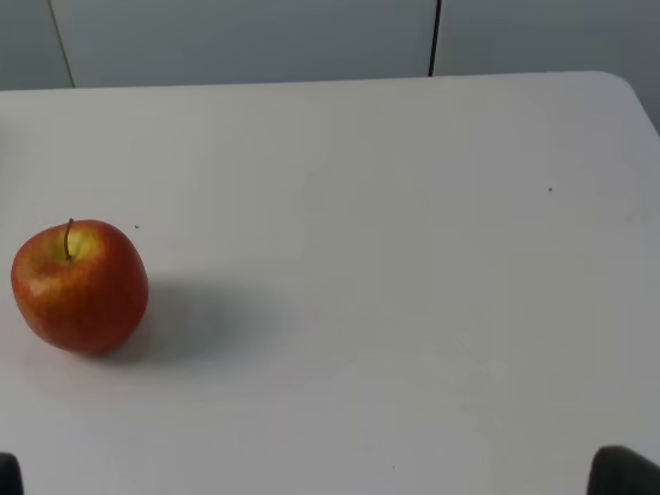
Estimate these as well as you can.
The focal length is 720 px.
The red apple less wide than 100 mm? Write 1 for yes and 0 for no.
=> 1
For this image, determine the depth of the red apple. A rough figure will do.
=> 418 mm.
